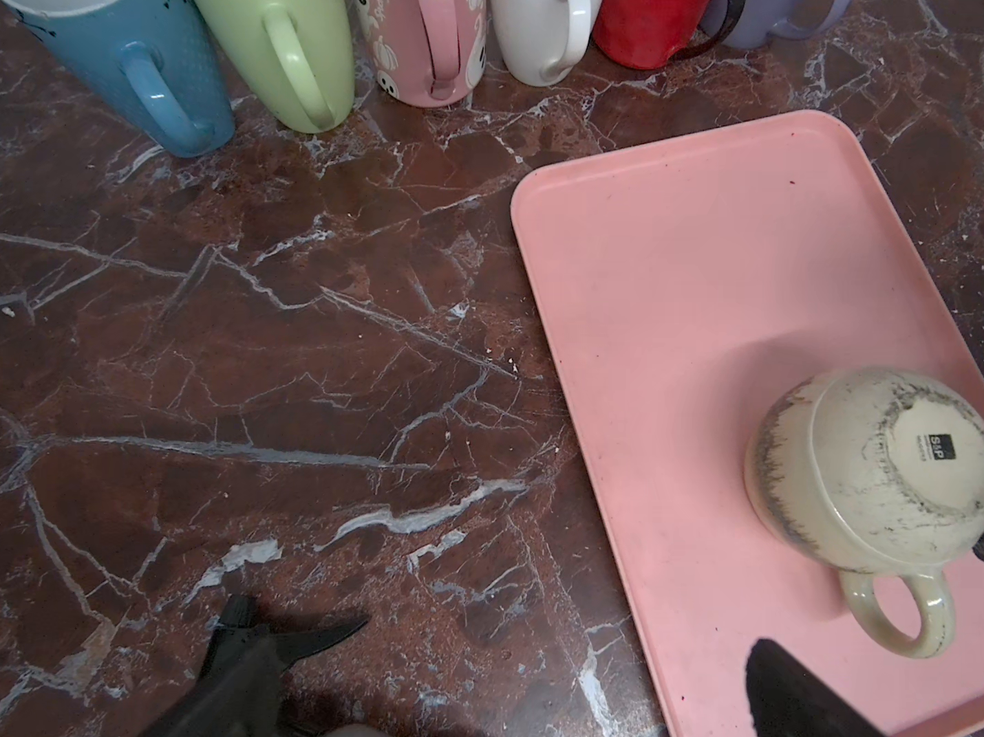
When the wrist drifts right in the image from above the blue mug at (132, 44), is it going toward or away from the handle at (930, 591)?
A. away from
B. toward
B

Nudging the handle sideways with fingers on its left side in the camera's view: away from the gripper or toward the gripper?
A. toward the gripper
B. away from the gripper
B

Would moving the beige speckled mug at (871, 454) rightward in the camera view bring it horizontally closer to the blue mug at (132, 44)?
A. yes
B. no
B

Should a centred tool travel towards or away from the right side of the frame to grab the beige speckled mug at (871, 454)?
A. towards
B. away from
A

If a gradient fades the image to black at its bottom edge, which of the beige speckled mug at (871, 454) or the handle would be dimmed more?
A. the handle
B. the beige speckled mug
A

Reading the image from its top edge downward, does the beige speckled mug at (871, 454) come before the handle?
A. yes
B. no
A

